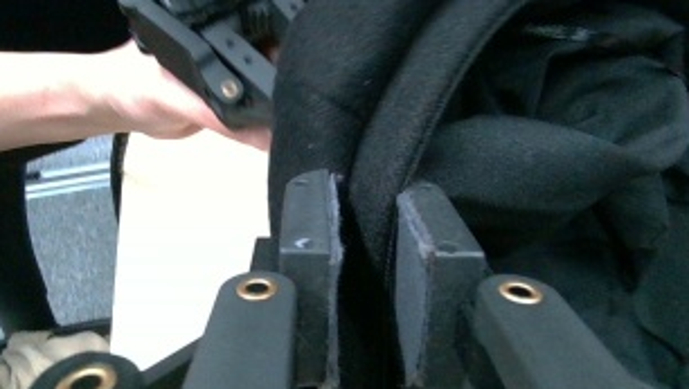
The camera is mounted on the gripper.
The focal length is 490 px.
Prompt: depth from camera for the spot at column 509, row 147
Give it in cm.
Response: The camera sees the spot at column 509, row 147 at a depth of 10.9 cm.

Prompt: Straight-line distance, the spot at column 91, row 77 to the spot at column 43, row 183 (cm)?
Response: The direct distance between the spot at column 91, row 77 and the spot at column 43, row 183 works out to 117.6 cm.

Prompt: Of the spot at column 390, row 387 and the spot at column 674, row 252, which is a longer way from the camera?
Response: When the spot at column 390, row 387 and the spot at column 674, row 252 are compared by camera distance, the farther is the spot at column 674, row 252.

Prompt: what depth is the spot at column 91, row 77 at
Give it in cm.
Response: Seen from the camera, the spot at column 91, row 77 lies at a depth of 26.3 cm.

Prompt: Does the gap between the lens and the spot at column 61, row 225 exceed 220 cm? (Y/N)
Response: N

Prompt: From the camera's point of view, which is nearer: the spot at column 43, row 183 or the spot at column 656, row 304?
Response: From the camera's viewpoint, the closer of the spot at column 43, row 183 and the spot at column 656, row 304 is the spot at column 656, row 304.

